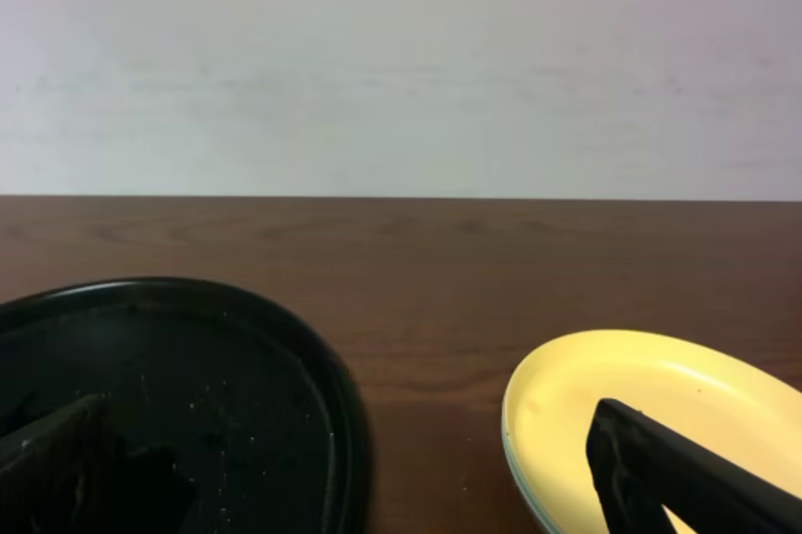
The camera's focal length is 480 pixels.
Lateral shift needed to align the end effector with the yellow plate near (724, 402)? 241 millimeters right
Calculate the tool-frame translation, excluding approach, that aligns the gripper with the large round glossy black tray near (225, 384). 85 millimeters left and 145 millimeters down
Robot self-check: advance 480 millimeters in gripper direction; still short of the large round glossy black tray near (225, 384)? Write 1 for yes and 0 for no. 0
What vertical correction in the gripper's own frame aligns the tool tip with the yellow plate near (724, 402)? 135 millimeters down
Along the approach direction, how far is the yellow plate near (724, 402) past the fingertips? around 170 millimeters
